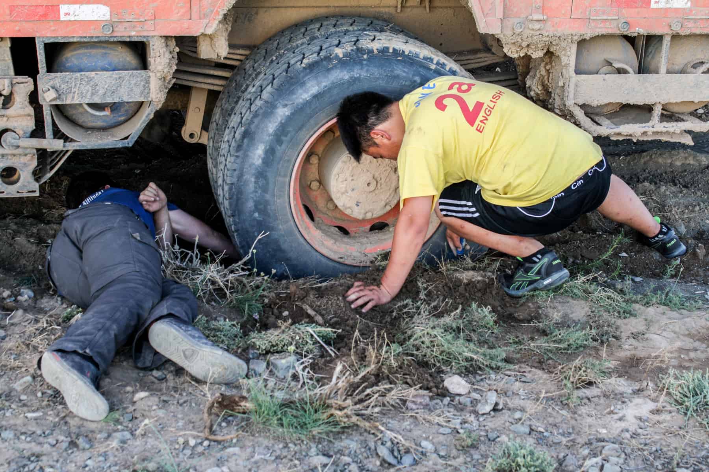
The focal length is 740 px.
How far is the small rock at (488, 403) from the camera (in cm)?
260.2
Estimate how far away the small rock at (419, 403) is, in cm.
260.5
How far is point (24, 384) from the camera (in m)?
2.605
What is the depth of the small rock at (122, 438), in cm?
234.4
